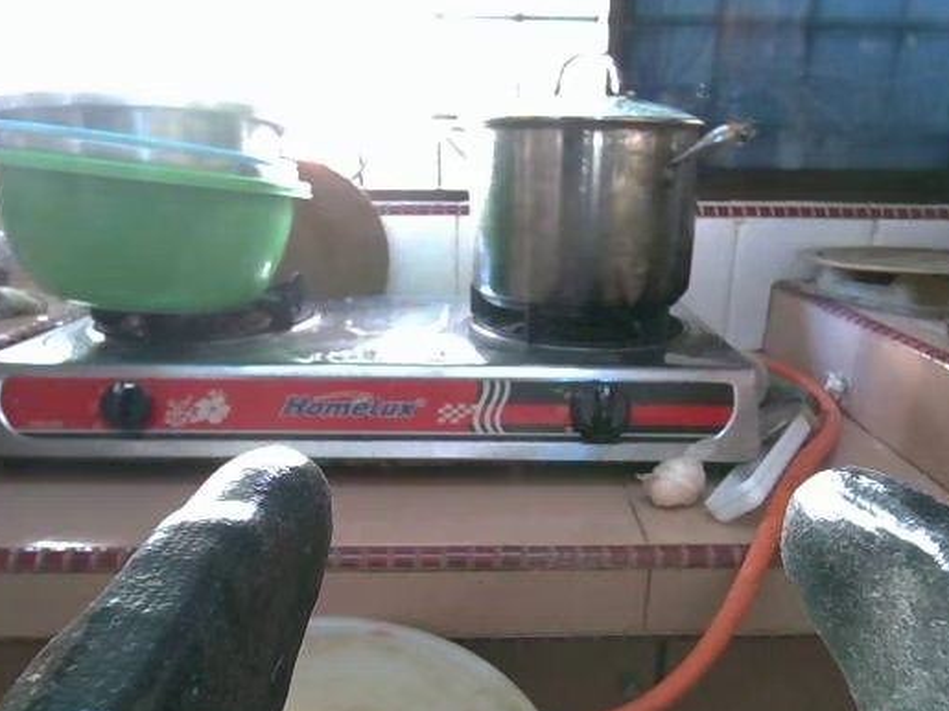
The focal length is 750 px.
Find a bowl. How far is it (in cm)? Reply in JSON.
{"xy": [113, 234], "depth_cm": 59.8}
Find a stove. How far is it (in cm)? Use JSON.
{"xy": [397, 380], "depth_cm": 60.8}
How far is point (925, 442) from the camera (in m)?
0.648
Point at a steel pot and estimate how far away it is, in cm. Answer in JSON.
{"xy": [605, 238], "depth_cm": 65.4}
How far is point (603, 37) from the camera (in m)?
1.026
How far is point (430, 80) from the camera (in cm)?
104.9
